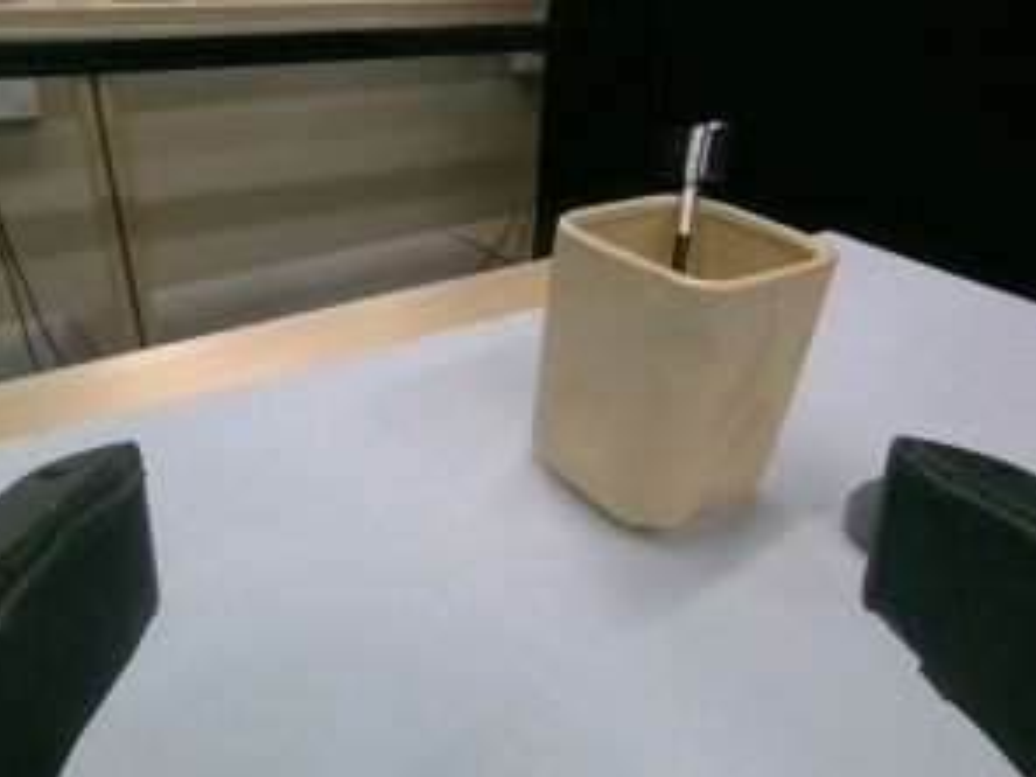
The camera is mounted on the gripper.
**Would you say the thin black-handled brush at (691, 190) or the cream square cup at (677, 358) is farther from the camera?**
My answer is the thin black-handled brush.

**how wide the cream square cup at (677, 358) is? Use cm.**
Probably around 9.7 cm.

